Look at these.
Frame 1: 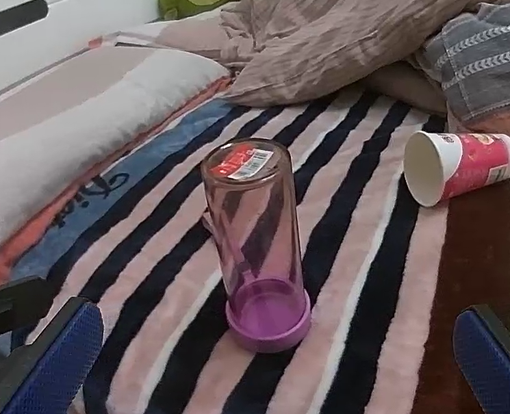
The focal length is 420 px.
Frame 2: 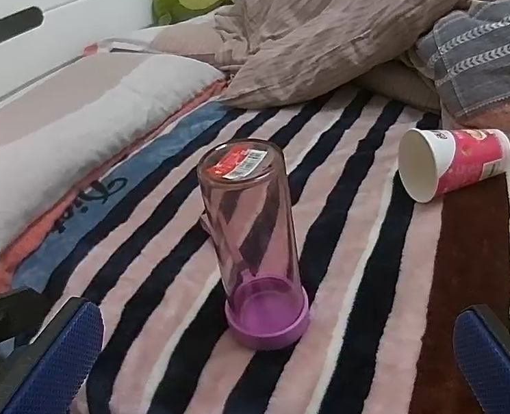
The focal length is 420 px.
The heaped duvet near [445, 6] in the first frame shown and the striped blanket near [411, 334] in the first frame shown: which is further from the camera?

the heaped duvet

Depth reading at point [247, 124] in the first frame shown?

685 millimetres

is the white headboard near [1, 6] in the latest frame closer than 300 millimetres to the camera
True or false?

false

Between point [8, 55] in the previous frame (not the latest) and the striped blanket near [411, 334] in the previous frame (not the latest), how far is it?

977 millimetres

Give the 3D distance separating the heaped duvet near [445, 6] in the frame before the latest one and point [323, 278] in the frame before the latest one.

454 millimetres

